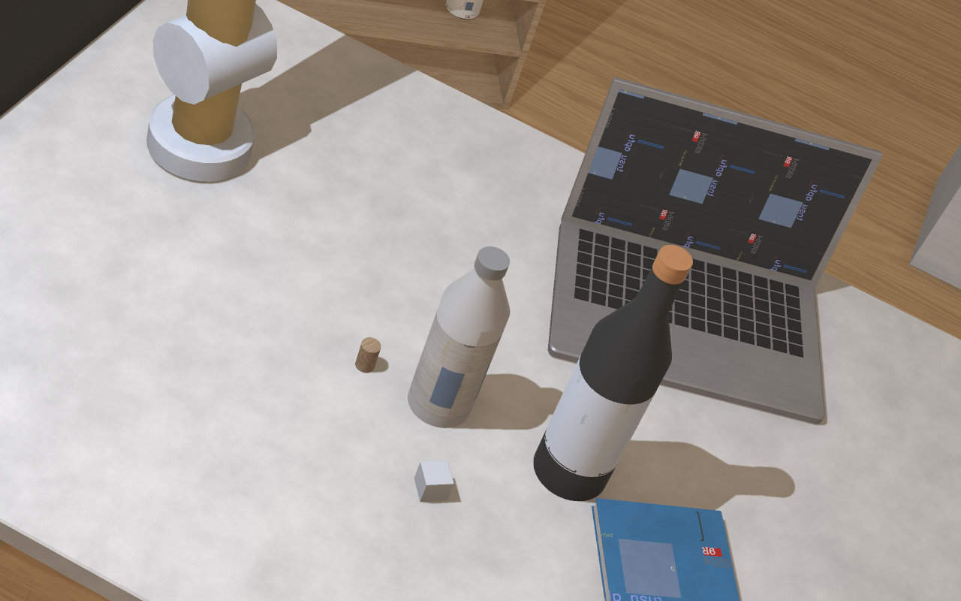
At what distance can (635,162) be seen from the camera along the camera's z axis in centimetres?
167.1

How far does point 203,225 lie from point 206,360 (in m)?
0.18

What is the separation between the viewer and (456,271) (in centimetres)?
163.9

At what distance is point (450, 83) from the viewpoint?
322.6 centimetres

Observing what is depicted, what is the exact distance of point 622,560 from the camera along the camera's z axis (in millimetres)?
1415

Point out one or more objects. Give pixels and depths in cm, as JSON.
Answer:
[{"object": "laptop", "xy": [733, 228], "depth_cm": 171.5}]

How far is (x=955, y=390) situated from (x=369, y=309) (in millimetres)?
673

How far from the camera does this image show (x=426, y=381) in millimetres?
1454

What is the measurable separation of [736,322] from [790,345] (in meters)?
0.07

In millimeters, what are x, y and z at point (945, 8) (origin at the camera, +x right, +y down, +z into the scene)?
(1225, -769, 4011)

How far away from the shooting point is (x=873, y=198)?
3359 mm

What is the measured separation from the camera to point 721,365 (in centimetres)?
162.9

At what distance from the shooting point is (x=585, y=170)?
168.1cm

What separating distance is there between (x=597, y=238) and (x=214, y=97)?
0.45 metres

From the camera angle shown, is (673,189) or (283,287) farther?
(673,189)

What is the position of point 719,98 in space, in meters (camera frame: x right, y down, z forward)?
(0.545, -0.461, 3.468)

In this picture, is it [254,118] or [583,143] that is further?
[583,143]

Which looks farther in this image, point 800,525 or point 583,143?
point 583,143
